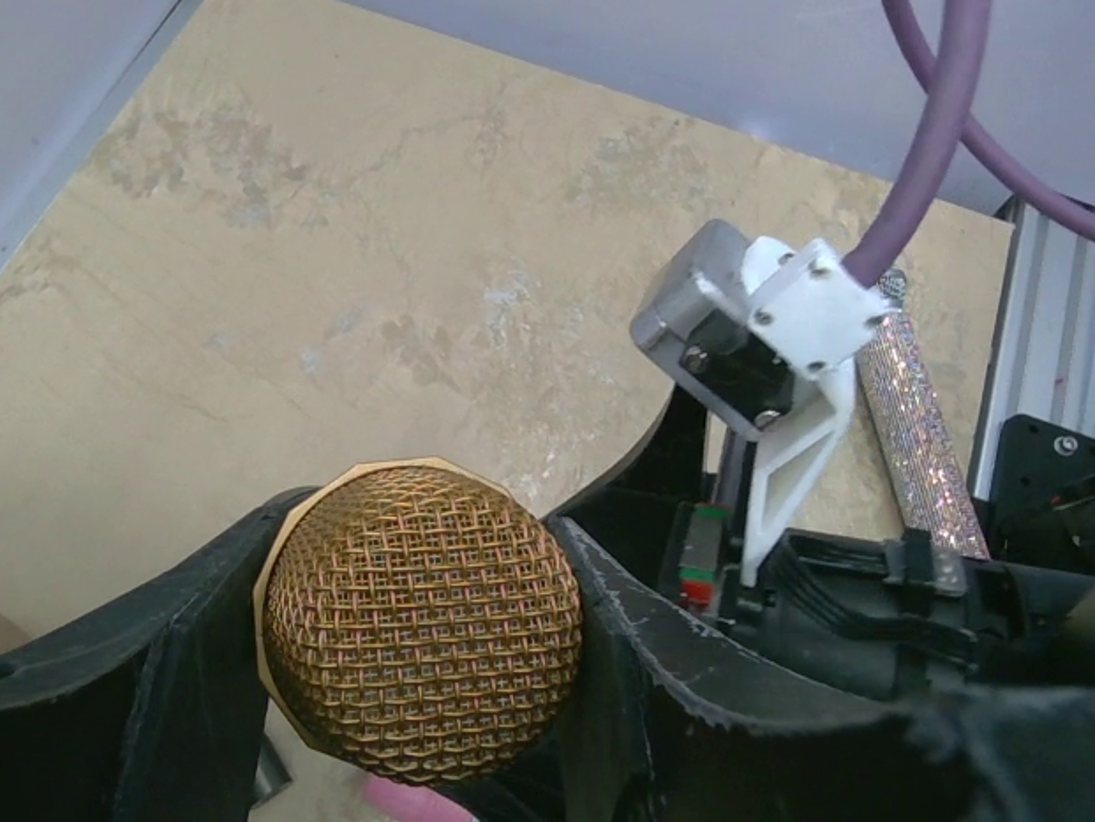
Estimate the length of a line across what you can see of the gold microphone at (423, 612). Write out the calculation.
Physical size ≈ 4.6 cm
Endpoints: (355, 764), (483, 480)
Size in the image = √((483 − 355)² + (764 − 480)²) = 312 px
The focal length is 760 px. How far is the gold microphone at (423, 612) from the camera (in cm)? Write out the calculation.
Distance = focal length × physical size ÷ size in the image = 760 × 4.6 ÷ 312 = 11.2 cm
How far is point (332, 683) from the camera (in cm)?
10.5
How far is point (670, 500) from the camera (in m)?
0.260
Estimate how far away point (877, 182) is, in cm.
60.3
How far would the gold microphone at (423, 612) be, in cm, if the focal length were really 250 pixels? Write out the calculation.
Distance = focal length × physical size ÷ size in the image = 250 × 4.6 ÷ 312 = 3.7 cm
